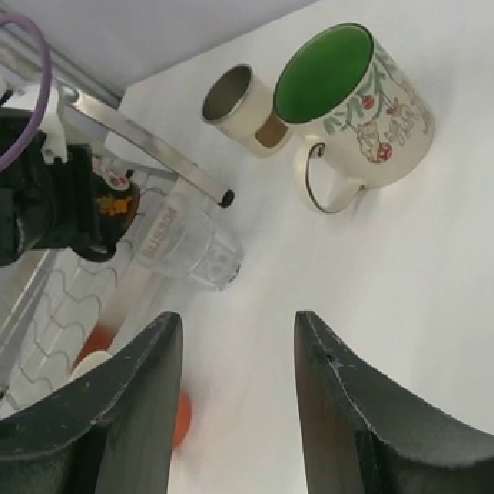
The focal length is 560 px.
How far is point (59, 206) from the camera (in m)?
0.515
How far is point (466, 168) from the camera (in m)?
0.460
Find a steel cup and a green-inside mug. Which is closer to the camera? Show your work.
Steel cup: at (239, 109), depth ≈ 58.7 cm
Green-inside mug: at (360, 106), depth ≈ 43.9 cm
Comparison: 43.9 < 58.7
Answer: green-inside mug
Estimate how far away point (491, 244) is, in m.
0.415
